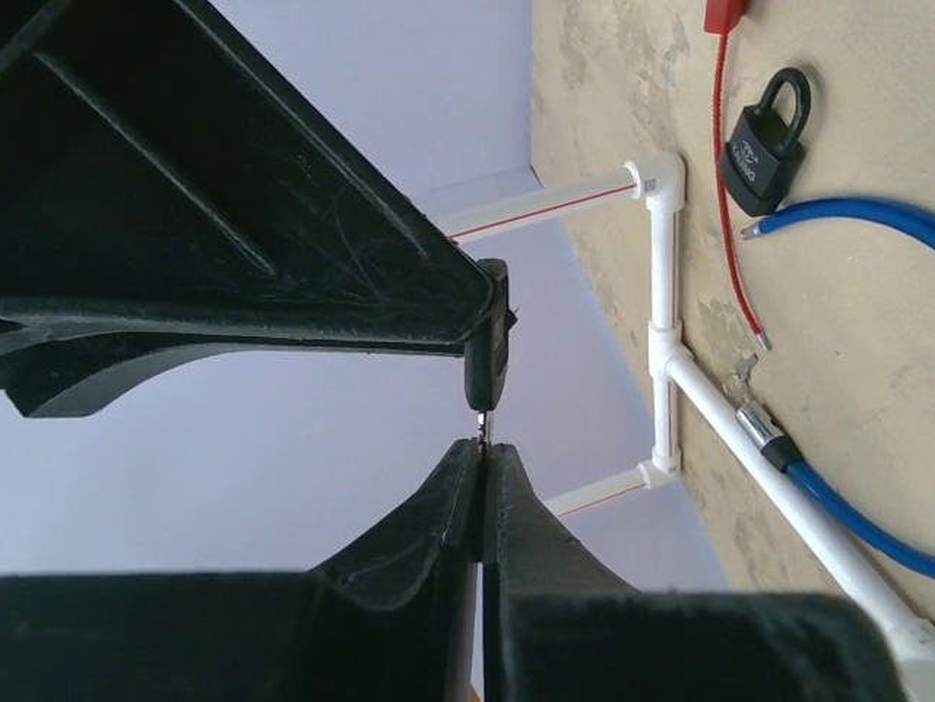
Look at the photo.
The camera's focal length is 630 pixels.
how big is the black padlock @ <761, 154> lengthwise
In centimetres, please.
I make the black padlock @ <761, 154> about 8.7 cm.

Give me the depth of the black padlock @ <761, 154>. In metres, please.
Roughly 0.388 m.

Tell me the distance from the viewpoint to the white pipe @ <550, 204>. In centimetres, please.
Somewhere near 51.7 cm.

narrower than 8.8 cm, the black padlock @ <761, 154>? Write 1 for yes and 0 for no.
1

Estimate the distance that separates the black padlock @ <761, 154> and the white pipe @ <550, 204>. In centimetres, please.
Straight line: 18.0 cm.

